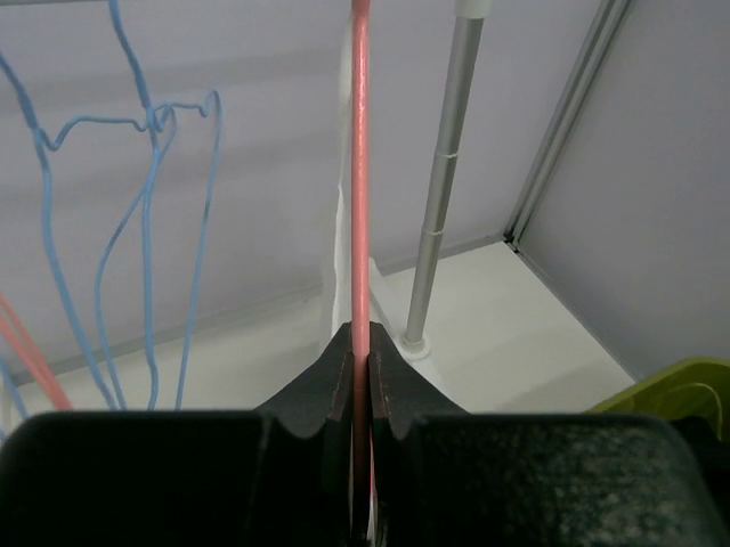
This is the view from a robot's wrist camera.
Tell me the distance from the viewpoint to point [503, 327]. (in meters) 0.730
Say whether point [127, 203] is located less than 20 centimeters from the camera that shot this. nope
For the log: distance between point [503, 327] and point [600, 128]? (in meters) 0.344
